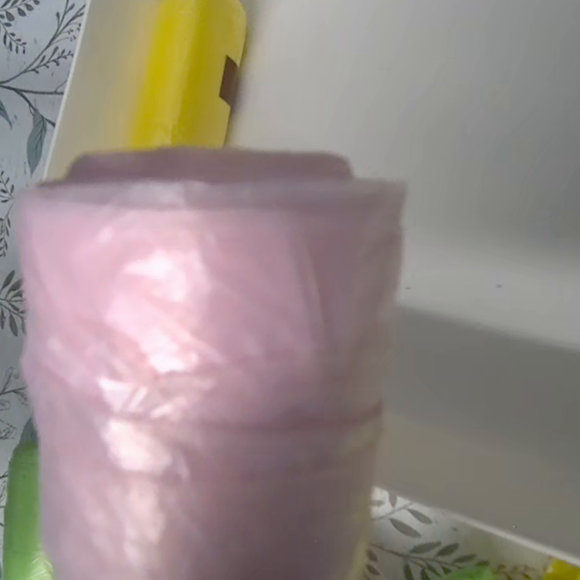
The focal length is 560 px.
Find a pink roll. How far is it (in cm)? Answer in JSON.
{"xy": [208, 265], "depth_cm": 5.5}
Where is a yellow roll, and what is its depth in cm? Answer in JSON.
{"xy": [197, 37], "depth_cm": 25.5}
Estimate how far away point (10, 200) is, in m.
0.36
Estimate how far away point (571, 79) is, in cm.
22.2
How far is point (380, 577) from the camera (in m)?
0.24
